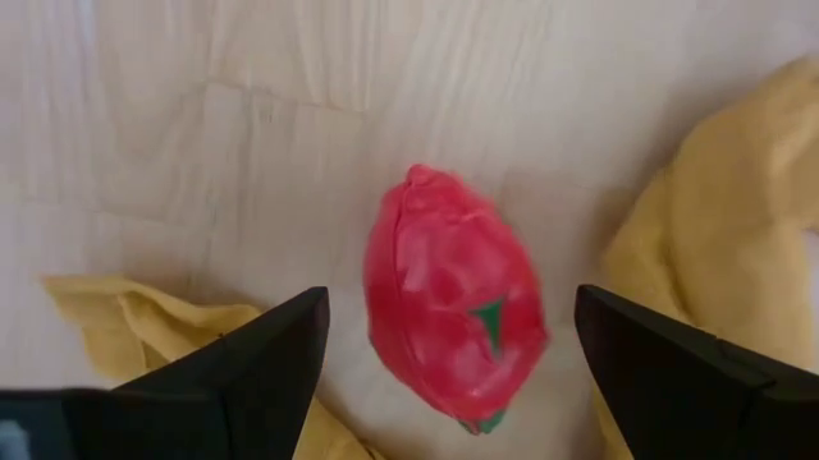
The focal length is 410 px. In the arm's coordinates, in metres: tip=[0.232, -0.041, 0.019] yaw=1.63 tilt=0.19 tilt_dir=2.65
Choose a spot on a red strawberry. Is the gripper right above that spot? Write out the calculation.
Red strawberry: at (451, 304)
Where the gripper would land: (449, 301)
Offset right in the picture ≈ -0.003 m
Offset up in the picture ≈ 0.005 m
Picture right, in the arm's axes = (cos(yaw), sin(yaw)) = (cos(1.63), sin(1.63)) = (-0.059, 0.998)
Picture up, in the arm's axes = (-sin(yaw), cos(yaw)) = (-0.998, -0.059)
Move = offset right * picture right + offset up * picture up = -0.003 * (-0.059, 0.998) + 0.005 * (-0.998, -0.059) = (-0.005, -0.003) m
New position = tip + move = (0.232, -0.041) + (-0.005, -0.003) = (0.227, -0.044) m
Distance to move = sqrt((-0.005)^2 + (-0.003)^2) = 0.006 m
Lined up (within 0.02 m)? 0.006 < 0.02, so yes
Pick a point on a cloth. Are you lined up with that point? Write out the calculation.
Cloth: at (698, 205)
Where the gripper would land: (449, 301)
Offset right in the picture ≈ 0.071 m
Offset up in the picture ≈ 0.025 m
Picture right, in the arm's axes = (cos(yaw), sin(yaw)) = (cos(1.63), sin(1.63)) = (-0.059, 0.998)
Picture up, in the arm's axes = (-sin(yaw), cos(yaw)) = (-0.998, -0.059)
Move = offset right * picture right + offset up * picture up = 0.071 * (-0.059, 0.998) + 0.025 * (-0.998, -0.059) = (-0.029, 0.069) m
New position = tip + move = (0.232, -0.041) + (-0.029, 0.069) = (0.203, 0.028) m
Distance to move = sqrt((-0.029)^2 + 0.069^2) = 0.075 m
Lined up (within 0.02 m)? 0.075 >= 0.02, so no
